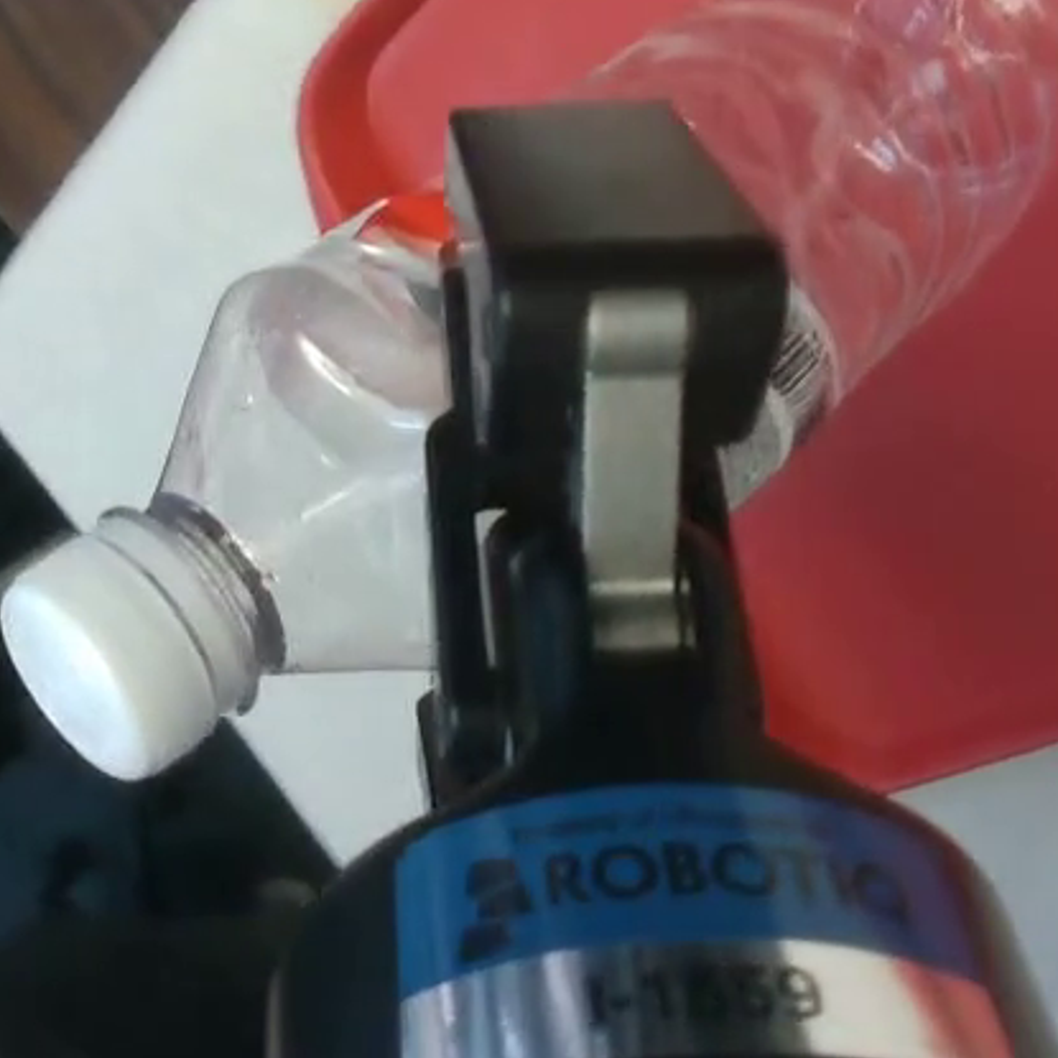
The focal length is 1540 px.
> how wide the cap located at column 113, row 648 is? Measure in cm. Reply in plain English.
The breadth of the cap located at column 113, row 648 is about 4.3 centimeters.
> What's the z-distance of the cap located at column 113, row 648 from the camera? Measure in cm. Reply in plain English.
Measured from the camera, the cap located at column 113, row 648 is 26.5 centimeters away.
